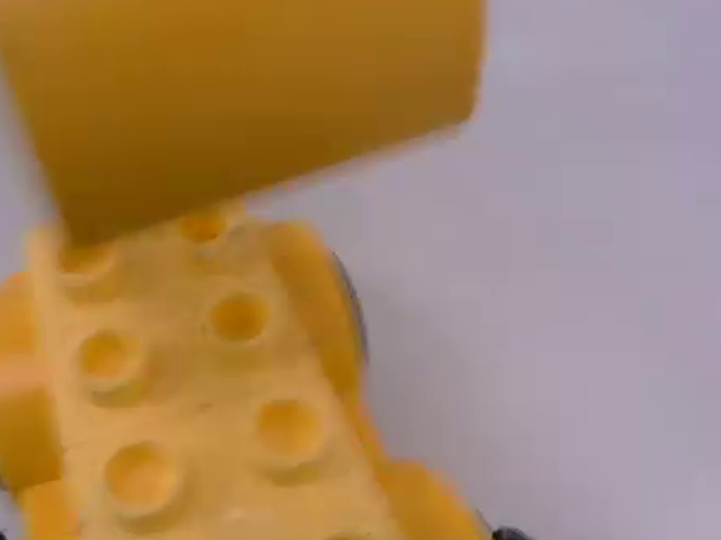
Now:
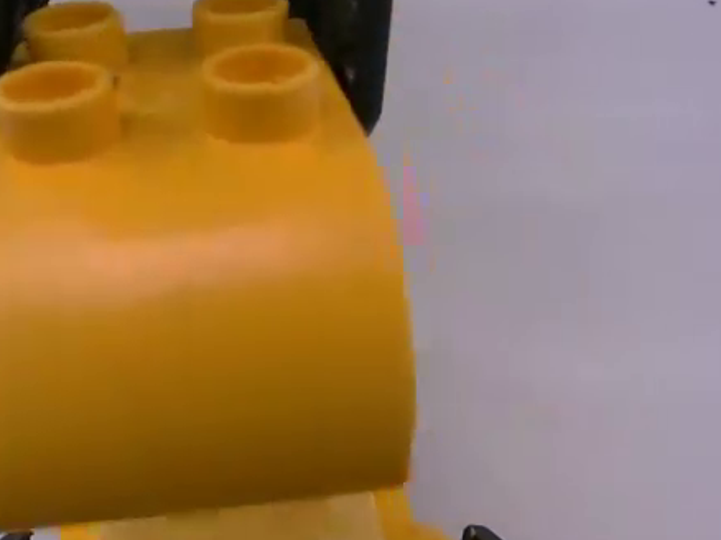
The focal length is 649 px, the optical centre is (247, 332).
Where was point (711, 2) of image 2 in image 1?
out of view
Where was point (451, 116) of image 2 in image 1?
hidden
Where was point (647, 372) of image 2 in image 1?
[515, 304]
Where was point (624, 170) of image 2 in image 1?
hidden
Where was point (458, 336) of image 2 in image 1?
hidden
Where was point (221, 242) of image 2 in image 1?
moved
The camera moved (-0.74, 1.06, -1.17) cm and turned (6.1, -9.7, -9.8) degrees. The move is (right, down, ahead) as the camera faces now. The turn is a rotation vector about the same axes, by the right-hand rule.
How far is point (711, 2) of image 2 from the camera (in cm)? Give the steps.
In image 1: out of view, so can't triangulate
Depth ≈ 25.2 cm
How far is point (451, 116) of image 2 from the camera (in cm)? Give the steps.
In image 1: hidden, so can't triangulate
Depth ≈ 20.1 cm
